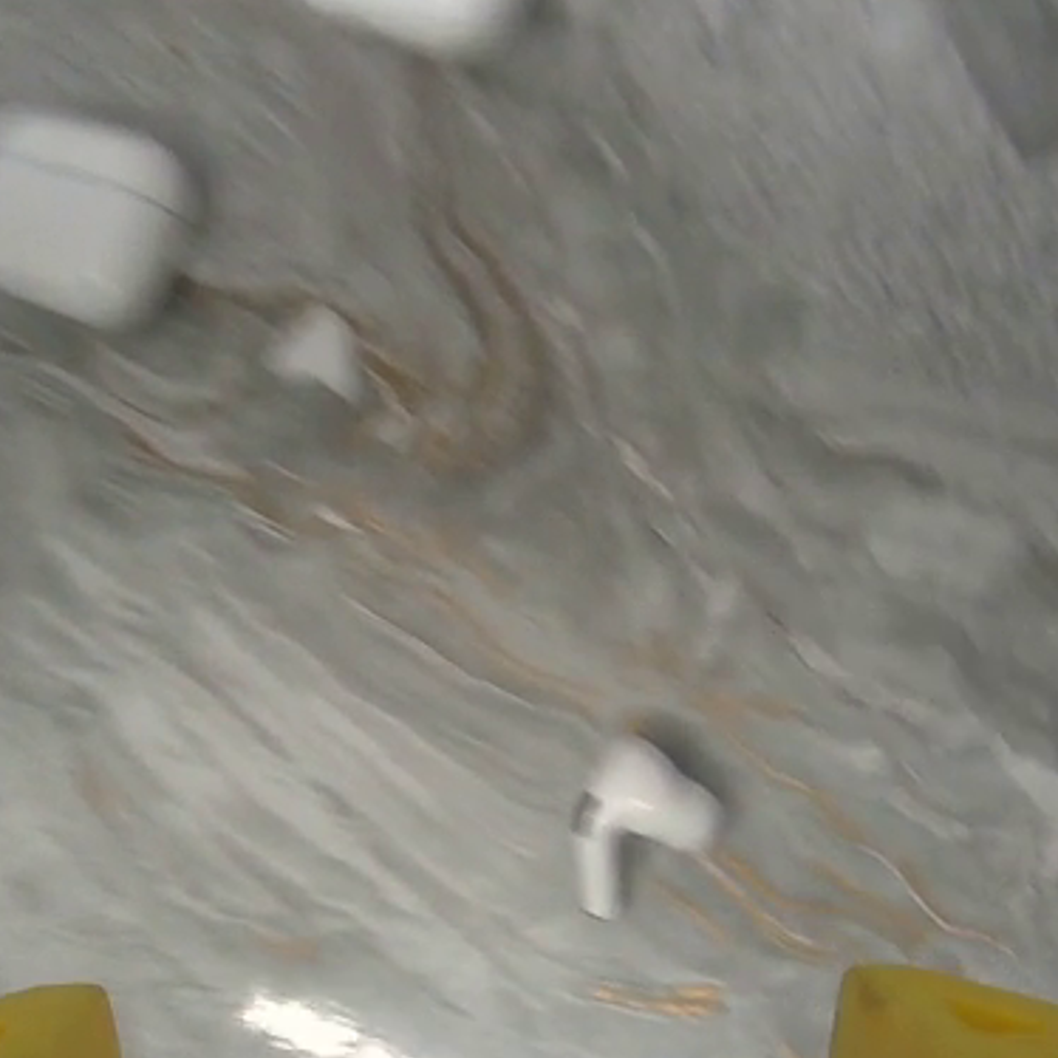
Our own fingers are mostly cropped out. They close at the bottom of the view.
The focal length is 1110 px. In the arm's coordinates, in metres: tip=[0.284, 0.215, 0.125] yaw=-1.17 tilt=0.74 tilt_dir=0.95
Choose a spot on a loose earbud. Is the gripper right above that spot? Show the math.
Loose earbud: pixel (635, 816)
Spot straight below the gripper: (746, 909)
Gap right in the image ≈ -0.015 m
Gap up in the image ≈ 0.016 m
Image right, in the arm's axes = (cos(yaw), sin(yaw)) = (cos(-1.17), sin(-1.17)) = (0.390, -0.921)
Image up, in the arm's axes = (-sin(yaw), cos(yaw)) = (0.921, 0.390)
Move = gap right · image right + gap up · image up = -0.015 · (0.390, -0.921) + 0.016 · (0.921, 0.390) = (0.009, 0.020) m
Goal = tip + move = (0.284, 0.215) + (0.009, 0.020) = (0.293, 0.235) m
Distance to move = √(0.009² + 0.020²) = 0.022 m
Lined up (within 0.02 m)? 0.022 ≥ 0.02, so no
